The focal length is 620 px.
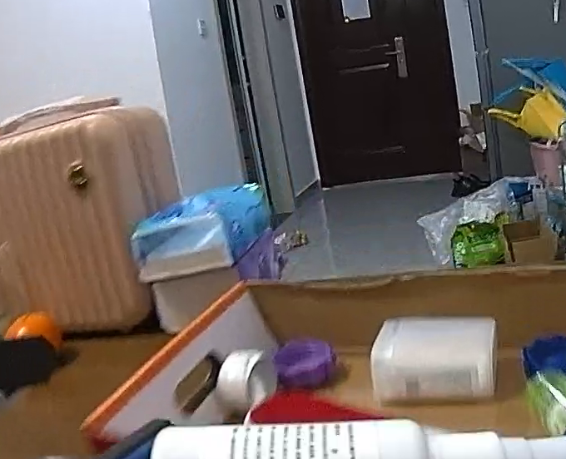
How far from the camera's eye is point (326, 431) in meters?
0.12

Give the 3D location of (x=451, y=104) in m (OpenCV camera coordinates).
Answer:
(1.288, -0.992, 4.640)

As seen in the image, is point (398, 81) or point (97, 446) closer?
point (97, 446)

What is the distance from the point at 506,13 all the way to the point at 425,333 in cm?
276.5

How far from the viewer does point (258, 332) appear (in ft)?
1.68

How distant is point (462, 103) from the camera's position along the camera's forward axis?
460.8 centimetres

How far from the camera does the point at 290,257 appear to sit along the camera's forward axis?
3.53 m

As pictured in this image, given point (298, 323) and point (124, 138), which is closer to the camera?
point (298, 323)

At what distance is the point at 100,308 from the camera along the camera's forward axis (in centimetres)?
64.6

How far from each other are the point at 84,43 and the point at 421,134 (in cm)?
281.2

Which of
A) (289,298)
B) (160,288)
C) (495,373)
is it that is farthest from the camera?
(160,288)

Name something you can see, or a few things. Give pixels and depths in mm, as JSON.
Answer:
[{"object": "blue lid", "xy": [560, 354], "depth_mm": 392}, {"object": "purple lid", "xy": [306, 361], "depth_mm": 465}, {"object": "white tub", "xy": [435, 358], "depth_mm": 396}]

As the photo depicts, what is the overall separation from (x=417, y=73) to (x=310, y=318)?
14.601 feet

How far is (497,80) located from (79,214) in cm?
265.9

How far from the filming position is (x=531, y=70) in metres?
2.50

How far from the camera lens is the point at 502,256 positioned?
8.163 feet

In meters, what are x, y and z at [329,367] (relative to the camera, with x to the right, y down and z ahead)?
(0.034, 0.105, 0.463)

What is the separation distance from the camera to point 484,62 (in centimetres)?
286.4
